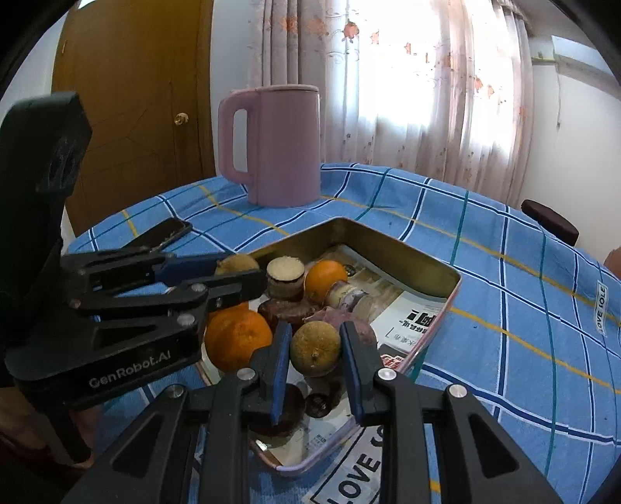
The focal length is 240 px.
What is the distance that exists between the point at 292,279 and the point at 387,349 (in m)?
0.09

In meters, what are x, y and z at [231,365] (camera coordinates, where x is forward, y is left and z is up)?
(0.130, 0.049, -0.060)

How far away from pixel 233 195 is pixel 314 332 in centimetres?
39.8

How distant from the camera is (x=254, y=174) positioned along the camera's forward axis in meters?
0.38

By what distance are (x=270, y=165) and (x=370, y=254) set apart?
0.23 m

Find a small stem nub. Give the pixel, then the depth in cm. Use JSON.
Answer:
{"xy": [315, 354], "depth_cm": 9.9}

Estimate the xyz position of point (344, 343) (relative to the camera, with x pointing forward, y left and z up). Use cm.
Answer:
(10.0, -1.4, -3.3)

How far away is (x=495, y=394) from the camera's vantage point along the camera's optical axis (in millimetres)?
123

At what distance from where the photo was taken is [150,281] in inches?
4.68

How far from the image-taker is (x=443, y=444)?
50mm

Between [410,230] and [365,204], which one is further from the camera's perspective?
[365,204]

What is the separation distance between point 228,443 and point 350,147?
1106 millimetres

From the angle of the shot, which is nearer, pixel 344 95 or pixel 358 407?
pixel 358 407

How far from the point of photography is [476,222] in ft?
0.99

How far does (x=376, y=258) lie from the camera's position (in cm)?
24.6

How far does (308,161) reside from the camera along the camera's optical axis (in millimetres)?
374

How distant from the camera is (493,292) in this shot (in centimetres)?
21.8

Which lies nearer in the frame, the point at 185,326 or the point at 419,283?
the point at 185,326
